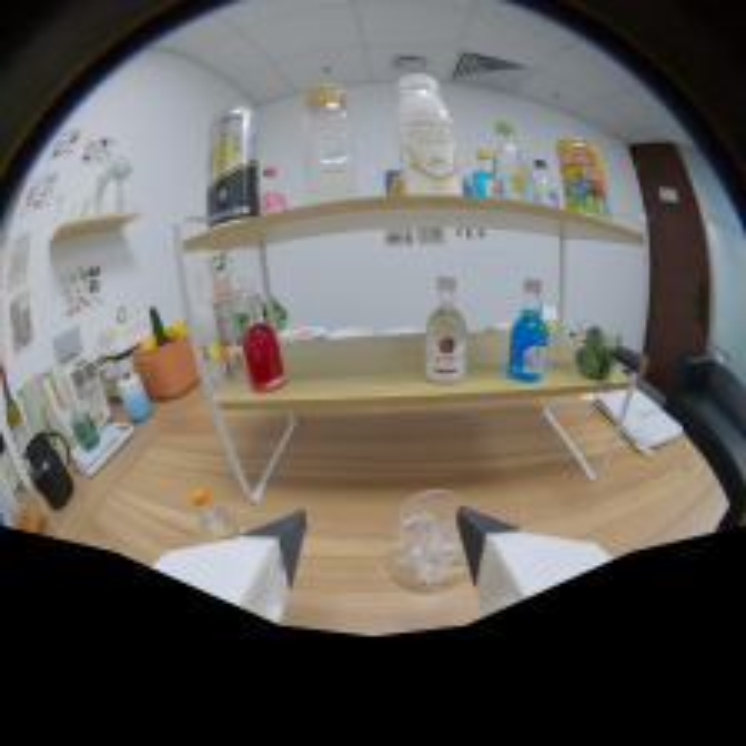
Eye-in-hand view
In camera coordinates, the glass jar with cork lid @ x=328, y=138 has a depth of nineteen centimetres.
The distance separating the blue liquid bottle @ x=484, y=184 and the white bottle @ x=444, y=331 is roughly twenty-one centimetres.
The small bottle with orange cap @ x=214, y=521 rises ten centimetres from the tabletop.
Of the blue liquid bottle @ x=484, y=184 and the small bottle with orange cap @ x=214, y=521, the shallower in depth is the small bottle with orange cap.
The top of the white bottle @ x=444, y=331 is twenty-three centimetres above the tabletop.
